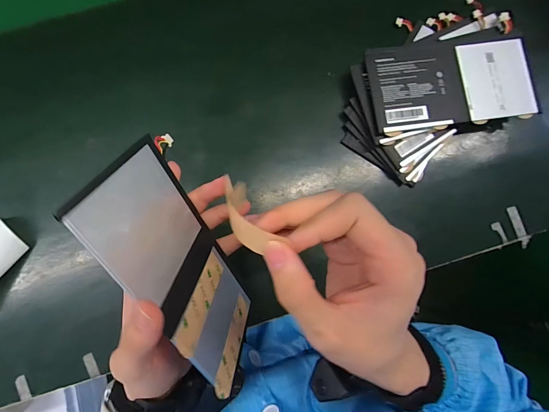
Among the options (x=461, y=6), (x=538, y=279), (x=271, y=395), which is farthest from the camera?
(x=538, y=279)

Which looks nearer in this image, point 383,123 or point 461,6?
point 383,123

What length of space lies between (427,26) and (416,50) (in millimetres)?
56

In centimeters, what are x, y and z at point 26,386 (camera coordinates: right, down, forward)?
(-24.7, 18.0, 28.6)

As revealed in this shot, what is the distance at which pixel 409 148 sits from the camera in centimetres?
33.9

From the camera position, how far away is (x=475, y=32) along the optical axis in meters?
0.358

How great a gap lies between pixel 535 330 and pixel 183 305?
0.720 m

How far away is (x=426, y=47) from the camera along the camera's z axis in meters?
0.343

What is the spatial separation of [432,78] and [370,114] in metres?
0.074

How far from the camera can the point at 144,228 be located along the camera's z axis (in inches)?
7.17

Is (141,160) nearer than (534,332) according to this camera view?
Yes

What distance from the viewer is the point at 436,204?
35.0cm

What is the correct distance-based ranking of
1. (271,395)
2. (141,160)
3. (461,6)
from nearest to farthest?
(141,160), (271,395), (461,6)

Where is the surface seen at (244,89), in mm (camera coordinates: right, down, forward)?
(-36, -133, 353)

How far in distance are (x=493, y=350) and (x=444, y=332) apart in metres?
0.042

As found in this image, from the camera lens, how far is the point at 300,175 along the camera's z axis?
0.337 metres

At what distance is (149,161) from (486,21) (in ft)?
1.279

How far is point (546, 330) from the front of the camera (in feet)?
1.988

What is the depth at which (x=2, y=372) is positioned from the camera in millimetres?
288

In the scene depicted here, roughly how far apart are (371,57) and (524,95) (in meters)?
0.160

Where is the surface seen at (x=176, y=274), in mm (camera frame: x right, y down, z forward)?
(-64, 44, 195)

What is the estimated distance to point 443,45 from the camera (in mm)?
346

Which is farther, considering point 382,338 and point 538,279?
point 538,279
